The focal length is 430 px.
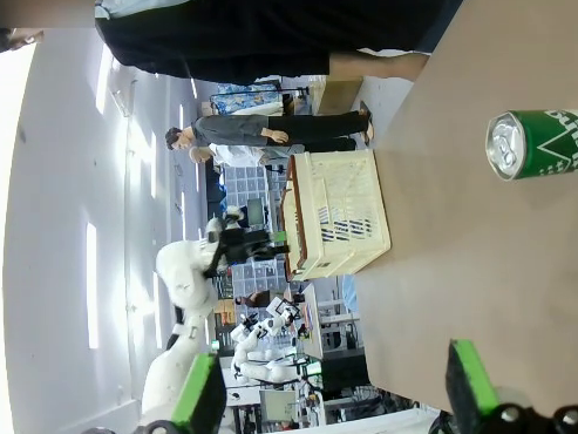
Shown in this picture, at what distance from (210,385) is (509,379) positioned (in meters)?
0.566

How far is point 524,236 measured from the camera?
1.600ft

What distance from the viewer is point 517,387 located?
509mm

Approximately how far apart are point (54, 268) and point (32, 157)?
1.000 m

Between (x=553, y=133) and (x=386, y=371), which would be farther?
(x=386, y=371)

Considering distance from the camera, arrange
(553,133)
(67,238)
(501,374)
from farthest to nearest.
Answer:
(67,238)
(501,374)
(553,133)

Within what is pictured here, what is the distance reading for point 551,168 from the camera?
0.909ft

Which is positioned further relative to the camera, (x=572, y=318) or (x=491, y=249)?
(x=491, y=249)

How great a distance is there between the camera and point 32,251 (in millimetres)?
3102

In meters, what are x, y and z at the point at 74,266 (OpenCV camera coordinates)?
(-2.096, 0.477, 3.790)

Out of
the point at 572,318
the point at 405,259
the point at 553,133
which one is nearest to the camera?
the point at 553,133

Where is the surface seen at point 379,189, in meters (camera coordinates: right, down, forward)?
(0.219, -0.067, 1.017)

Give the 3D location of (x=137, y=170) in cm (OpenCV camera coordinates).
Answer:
(-203.5, -62.9, 547.8)

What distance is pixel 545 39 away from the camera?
1.249 ft

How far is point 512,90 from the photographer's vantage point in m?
0.471

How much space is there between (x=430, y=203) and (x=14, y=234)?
10.479 ft

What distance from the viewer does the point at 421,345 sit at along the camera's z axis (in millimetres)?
901

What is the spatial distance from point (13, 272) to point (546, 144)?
345.3cm

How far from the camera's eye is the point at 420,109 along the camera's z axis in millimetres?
792

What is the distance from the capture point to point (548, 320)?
43.8 cm

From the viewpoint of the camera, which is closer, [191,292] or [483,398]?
[483,398]

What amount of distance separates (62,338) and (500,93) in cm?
390.1

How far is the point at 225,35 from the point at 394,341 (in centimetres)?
84.8
